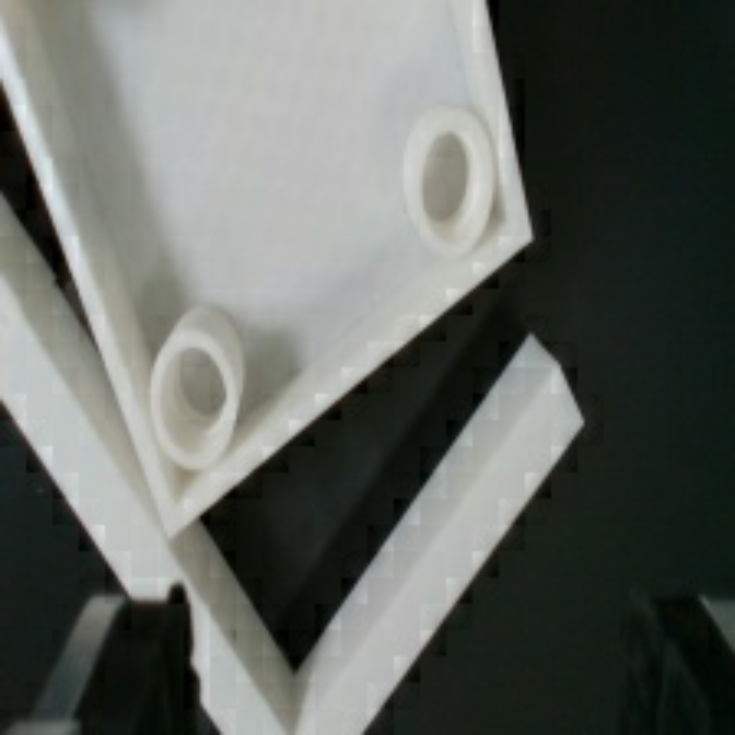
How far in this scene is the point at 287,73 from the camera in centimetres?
21.5

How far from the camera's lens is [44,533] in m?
0.23

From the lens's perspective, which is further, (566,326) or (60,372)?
(566,326)

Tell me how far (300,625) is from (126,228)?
0.427 feet

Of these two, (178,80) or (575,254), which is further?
(575,254)

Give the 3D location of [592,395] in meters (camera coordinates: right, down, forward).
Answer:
(0.109, 0.009, 0.258)

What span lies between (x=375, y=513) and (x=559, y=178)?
12.3cm

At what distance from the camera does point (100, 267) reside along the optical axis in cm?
20.3

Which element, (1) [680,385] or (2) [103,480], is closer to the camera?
(2) [103,480]

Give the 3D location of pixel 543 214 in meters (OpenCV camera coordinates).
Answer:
(0.079, -0.038, 0.241)

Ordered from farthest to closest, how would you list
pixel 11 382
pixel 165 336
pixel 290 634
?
pixel 290 634 → pixel 165 336 → pixel 11 382

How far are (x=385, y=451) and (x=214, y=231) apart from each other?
0.10 m

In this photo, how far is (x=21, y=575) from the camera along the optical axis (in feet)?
0.78

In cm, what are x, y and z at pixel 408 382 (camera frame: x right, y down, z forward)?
(1.7, 0.5, 24.5)

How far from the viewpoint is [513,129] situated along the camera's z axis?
0.23 meters

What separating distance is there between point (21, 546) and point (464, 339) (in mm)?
209

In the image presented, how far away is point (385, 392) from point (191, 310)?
0.291ft

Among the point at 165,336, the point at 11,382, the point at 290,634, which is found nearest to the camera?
the point at 11,382

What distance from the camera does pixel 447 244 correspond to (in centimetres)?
20.6

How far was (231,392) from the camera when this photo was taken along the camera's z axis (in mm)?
208

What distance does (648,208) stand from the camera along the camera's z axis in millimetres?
247

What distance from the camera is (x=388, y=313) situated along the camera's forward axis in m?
0.22

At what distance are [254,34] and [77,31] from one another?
6.8 centimetres
